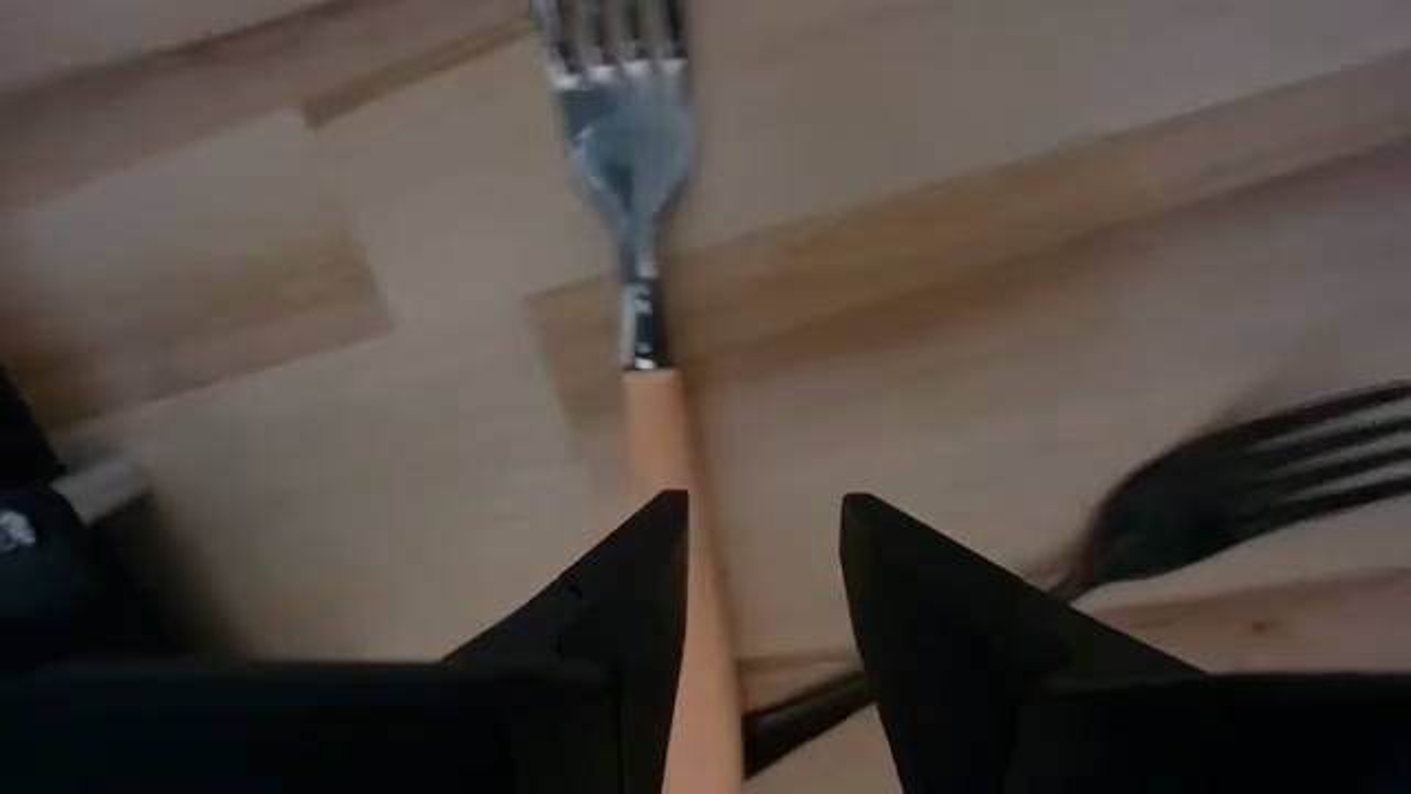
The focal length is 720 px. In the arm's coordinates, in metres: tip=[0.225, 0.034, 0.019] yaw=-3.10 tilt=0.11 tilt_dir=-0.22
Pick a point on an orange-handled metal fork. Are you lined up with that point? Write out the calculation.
Orange-handled metal fork: at (653, 420)
Where the gripper would land: (779, 440)
Error right in the image ≈ -0.026 m
Error up in the image ≈ 0.004 m
Image right, in the arm's axes = (cos(yaw), sin(yaw)) = (cos(-3.10), sin(-3.10)) = (-0.999, -0.042)
Image up, in the arm's axes = (-sin(yaw), cos(yaw)) = (0.042, -0.999)
Move = error right × image right + error up × image up = -0.026 × (-0.999, -0.042) + 0.004 × (0.042, -0.999) = (0.026, -0.003) m
New position = tip + move = (0.225, 0.034) + (0.026, -0.003) = (0.251, 0.031) m
Distance to move = √(0.026² + (-0.003)²) = 0.026 m
Lined up (within 0.02 m)? 0.026 ≥ 0.02, so no
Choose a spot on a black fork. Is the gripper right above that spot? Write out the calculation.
Black fork: at (1235, 477)
Where the gripper would land: (779, 440)
Error right in the image ≈ 0.086 m
Error up in the image ≈ -0.003 m
Image right, in the arm's axes = (cos(yaw), sin(yaw)) = (cos(-3.10), sin(-3.10)) = (-0.999, -0.042)
Image up, in the arm's axes = (-sin(yaw), cos(yaw)) = (0.042, -0.999)
Move = error right × image right + error up × image up = 0.086 × (-0.999, -0.042) + (-0.003) × (0.042, -0.999) = (-0.086, -0.001) m
New position = tip + move = (0.225, 0.034) + (-0.086, -0.001) = (0.139, 0.033) m
Distance to move = √((-0.086)² + (-0.001)²) = 0.086 m
Lined up (within 0.02 m)? 0.086 ≥ 0.02, so no
